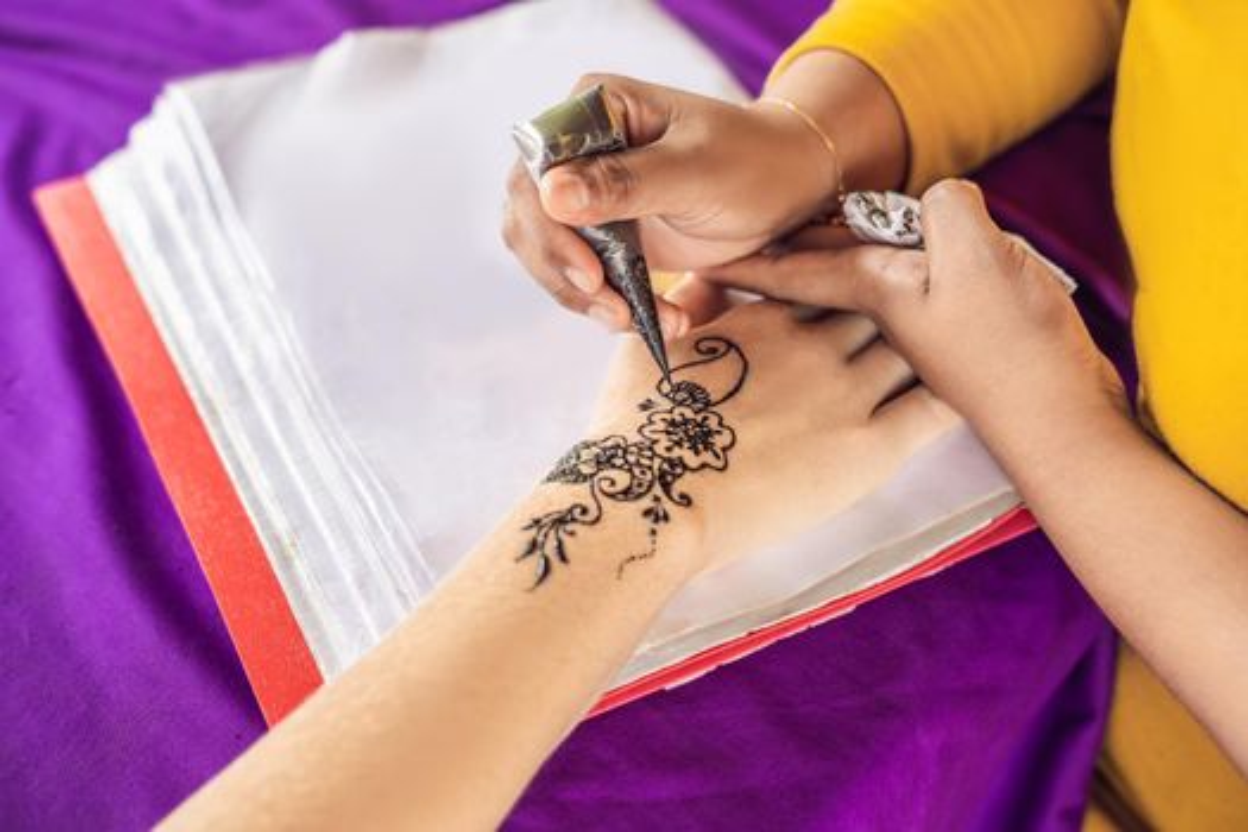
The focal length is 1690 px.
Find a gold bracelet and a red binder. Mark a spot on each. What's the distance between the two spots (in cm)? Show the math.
Gold bracelet: at (826, 143), depth ~ 50.8 cm
Red binder: at (236, 528), depth ~ 46.7 cm
Gap in the image plane ~ 20.2 cm
Depth gap = 50.8 - 46.7 = 4.1 cm
Total distance = sqrt(gap in the image plane**2 + depth gap**2) = sqrt(20.2**2 + 4.1**2) = 20.6 cm
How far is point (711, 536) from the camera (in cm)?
44.8
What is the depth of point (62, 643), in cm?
45.1
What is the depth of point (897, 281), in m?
0.48
